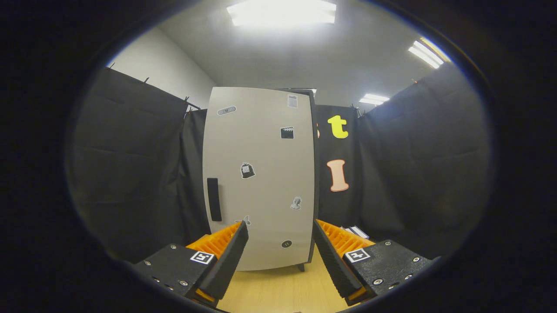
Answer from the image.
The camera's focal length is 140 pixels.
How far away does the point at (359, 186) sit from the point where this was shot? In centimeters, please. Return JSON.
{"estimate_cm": 114.2}
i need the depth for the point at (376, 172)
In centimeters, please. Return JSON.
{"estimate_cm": 101.5}
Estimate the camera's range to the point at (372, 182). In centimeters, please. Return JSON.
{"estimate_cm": 102.4}
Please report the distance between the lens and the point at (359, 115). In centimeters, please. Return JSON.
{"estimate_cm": 131.0}
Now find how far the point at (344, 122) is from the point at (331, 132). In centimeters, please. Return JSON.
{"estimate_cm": 20.8}
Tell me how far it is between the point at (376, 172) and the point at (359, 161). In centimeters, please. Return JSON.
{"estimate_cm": 22.0}
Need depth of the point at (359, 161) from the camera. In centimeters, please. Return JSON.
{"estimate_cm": 118.9}
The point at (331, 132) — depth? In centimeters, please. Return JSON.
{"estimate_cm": 127.1}
